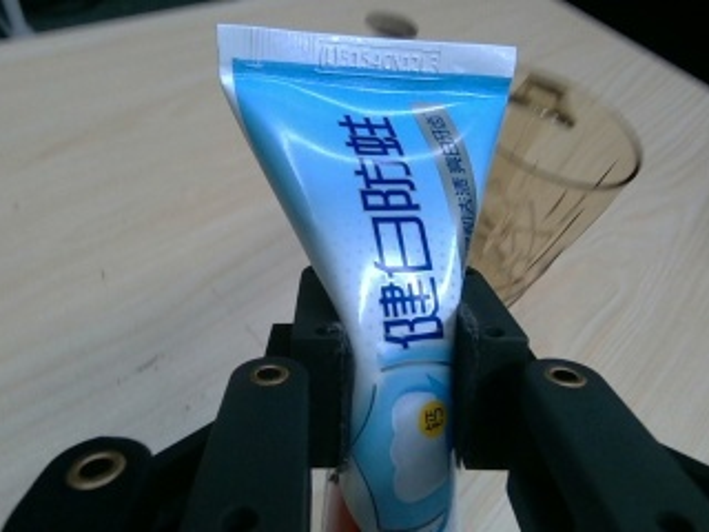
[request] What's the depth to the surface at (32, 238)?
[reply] The surface at (32, 238) sits about 22.6 cm away.
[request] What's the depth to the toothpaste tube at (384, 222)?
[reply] The toothpaste tube at (384, 222) sits about 8.5 cm away.
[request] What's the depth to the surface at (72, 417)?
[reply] The surface at (72, 417) sits about 18.3 cm away.
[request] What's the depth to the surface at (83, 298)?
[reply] The surface at (83, 298) sits about 21.4 cm away.
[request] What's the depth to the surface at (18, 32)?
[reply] The surface at (18, 32) sits about 131.3 cm away.
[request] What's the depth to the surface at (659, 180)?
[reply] The surface at (659, 180) sits about 38.1 cm away.
